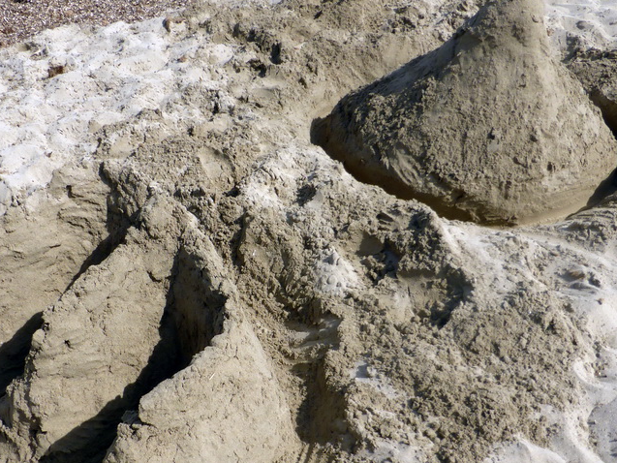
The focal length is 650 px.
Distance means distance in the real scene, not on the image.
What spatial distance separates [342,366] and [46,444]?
42.7 inches

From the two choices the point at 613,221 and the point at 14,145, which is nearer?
the point at 613,221

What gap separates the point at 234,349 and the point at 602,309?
1.43 m

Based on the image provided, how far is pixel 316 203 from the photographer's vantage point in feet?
9.83

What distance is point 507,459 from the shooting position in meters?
2.08

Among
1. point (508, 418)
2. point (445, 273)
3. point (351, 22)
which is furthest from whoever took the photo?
point (351, 22)

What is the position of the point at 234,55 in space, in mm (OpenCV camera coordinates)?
(-504, -1189, 4538)

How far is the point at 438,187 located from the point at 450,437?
1499mm

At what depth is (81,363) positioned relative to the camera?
2265 mm

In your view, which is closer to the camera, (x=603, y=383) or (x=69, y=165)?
(x=603, y=383)

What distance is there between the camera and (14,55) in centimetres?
472

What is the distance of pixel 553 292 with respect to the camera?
8.61ft

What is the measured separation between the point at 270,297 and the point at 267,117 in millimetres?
1500

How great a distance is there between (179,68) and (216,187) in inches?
60.4

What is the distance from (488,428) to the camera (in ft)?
7.05

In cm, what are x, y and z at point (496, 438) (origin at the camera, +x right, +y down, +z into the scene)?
(62, 68, 213)

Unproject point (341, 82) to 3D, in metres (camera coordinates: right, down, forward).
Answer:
(0.20, -0.93, 4.23)

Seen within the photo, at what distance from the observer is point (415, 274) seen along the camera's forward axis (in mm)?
2642

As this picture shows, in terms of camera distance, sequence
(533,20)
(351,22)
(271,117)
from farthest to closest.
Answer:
(351,22) → (271,117) → (533,20)

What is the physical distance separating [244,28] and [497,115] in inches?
87.1

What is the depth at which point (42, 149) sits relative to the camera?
3.83 m

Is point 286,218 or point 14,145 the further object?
point 14,145

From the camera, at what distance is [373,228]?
9.33 feet
